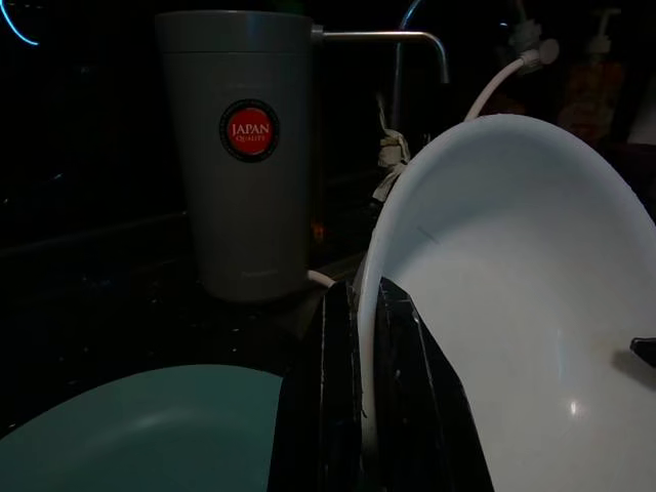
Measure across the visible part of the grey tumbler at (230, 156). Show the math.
Real size ~ 11.1 cm
Opposite edges: (179, 156), (309, 156)
Apparent size = 309 - 179 = 130 px
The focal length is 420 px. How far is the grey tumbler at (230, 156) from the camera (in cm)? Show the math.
Depth = focal length * real size / apparent size = 420 * 11.1 / 130 = 35.9 cm
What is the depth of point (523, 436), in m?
0.13
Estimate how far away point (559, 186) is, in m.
0.14
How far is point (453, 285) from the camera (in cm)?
13.7
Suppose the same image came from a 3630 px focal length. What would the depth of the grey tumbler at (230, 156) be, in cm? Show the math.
Depth = focal length * real size / apparent size = 3630 * 11.1 / 130 = 309.9 cm
